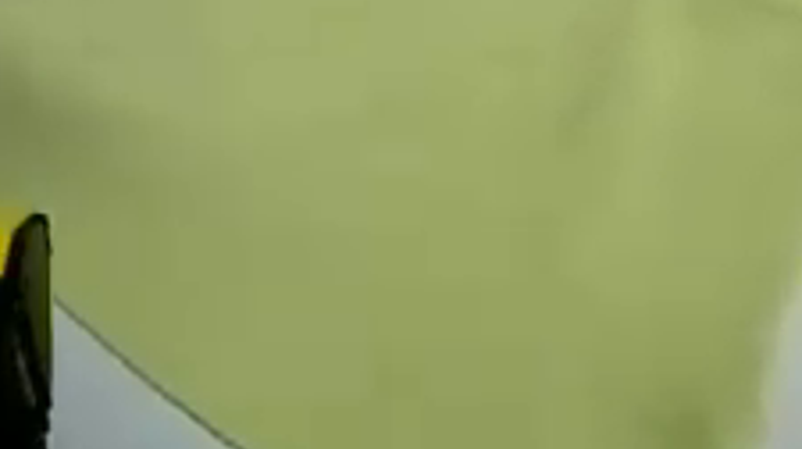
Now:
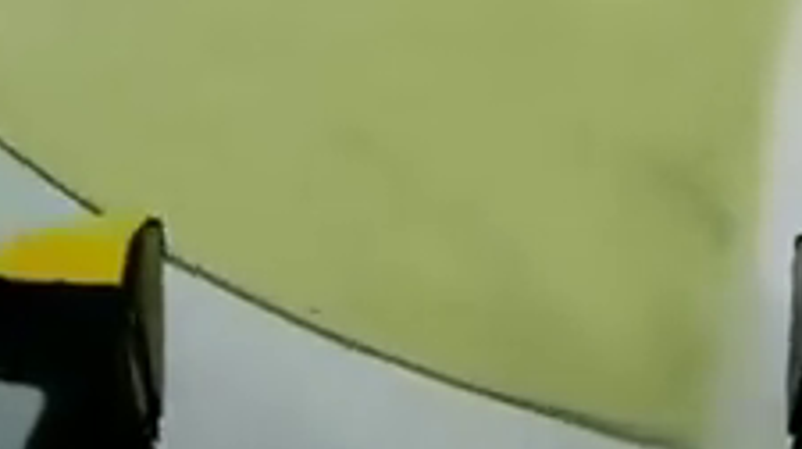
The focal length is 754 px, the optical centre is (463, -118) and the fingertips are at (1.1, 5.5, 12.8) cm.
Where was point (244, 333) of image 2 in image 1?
out of view
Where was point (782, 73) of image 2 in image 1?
[791, 315]
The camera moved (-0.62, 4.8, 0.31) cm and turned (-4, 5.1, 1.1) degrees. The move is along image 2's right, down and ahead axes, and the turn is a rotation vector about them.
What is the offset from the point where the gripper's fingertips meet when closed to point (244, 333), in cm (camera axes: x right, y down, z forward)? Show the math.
In image 1: out of view, so can't triangulate
Estimated depth: about 13.4 cm
Right of the camera: about -4.6 cm
Down from the camera: about 9.5 cm
Offset = (right, down, depth) - fingertips = (-4.6, 9.5, 13.4) - (1.1, 5.5, 12.8) = (-5.7, 4.0, 0.6) cm
If I closed now, would that point be between the fingertips? no
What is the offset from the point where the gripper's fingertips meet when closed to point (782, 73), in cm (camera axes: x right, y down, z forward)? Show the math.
In image 1: (791, 315)
Lens distortion: too large to triangulate
Estimated depth: about 14.9 cm
Right of the camera: about 6.9 cm
Down from the camera: about 4.1 cm
Offset = (right, down, depth) - fingertips = (6.9, 4.1, 14.9) - (1.1, 5.5, 12.8) = (5.8, -1.4, 2.1) cm
If I closed now, would that point be between the fingertips? no
